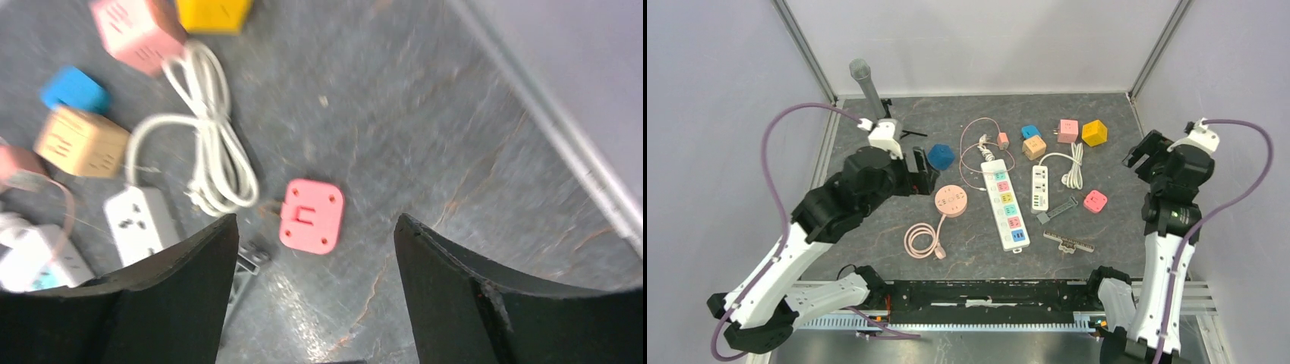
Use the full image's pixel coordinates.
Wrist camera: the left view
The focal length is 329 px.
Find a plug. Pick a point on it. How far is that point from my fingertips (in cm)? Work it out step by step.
Where the fingertips would meet: pixel (316, 220), depth ≈ 15.0 cm
Plug: pixel (310, 215), depth ≈ 30.7 cm
Forward = object depth − fingertip depth = 30.7 − 15.0 = 15.7 cm
Right of the fingertips ≈ -0.6 cm
Down from the fingertips ≈ 1.4 cm
Total distance = √(forward² + right² + down²) = √(15.7² + (-0.6)² + 1.4²) = 15.8 cm
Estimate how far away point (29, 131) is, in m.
0.415
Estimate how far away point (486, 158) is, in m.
0.291
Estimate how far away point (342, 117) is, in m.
0.322
